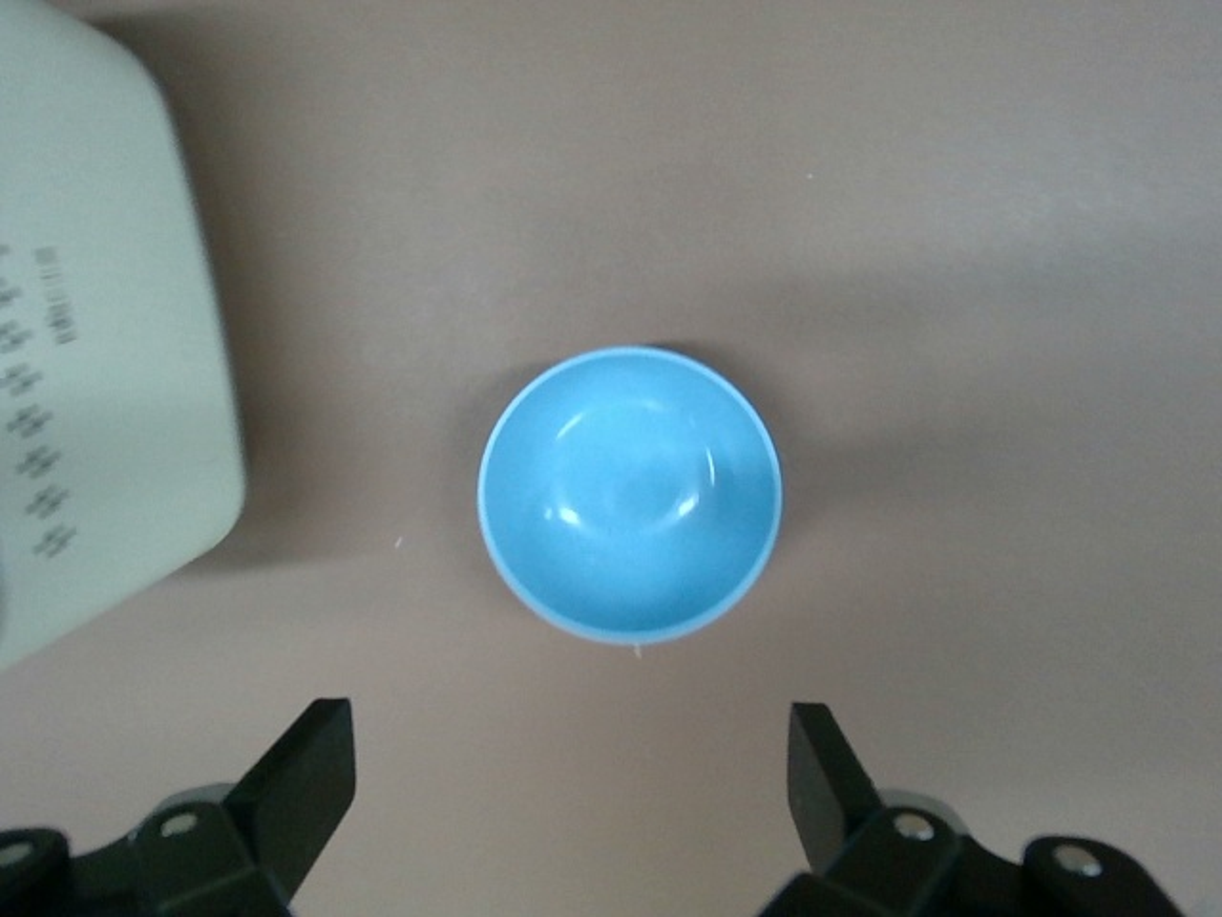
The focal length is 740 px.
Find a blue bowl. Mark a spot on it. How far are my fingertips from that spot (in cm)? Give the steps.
Where the fingertips would meet: at (570, 746), depth ≈ 16.4 cm
Blue bowl: at (631, 472), depth ≈ 36.0 cm
Forward = object depth - fingertip depth = 36.0 - 16.4 = 19.6 cm
Right of the fingertips ≈ 1.7 cm
Down from the fingertips ≈ -5.9 cm
Distance = sqrt(forward^2 + right^2 + down^2) = sqrt(19.6^2 + 1.7^2 + (-5.9)^2) = 20.5 cm
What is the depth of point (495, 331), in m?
0.368
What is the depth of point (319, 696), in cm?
40.7
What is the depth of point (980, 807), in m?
0.418
